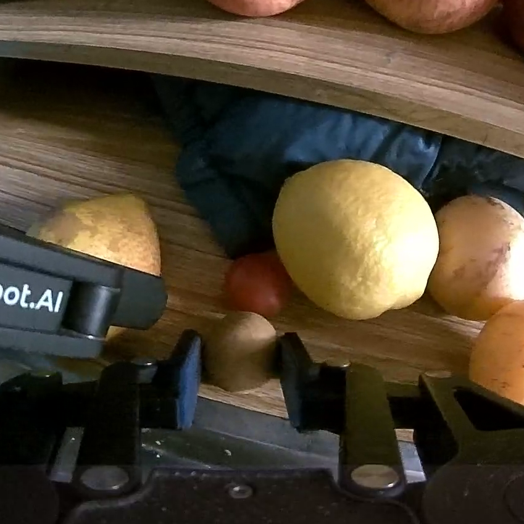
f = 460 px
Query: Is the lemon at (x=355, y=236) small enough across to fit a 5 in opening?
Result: yes
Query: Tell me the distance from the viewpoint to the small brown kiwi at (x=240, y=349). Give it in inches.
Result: about 5.3 in
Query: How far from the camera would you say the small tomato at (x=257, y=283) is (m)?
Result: about 0.168 m
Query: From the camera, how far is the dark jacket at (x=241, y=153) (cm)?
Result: about 18.6 cm
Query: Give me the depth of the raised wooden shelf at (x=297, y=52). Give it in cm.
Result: about 16.7 cm
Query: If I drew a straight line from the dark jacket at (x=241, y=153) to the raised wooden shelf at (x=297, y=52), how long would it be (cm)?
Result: about 4.6 cm
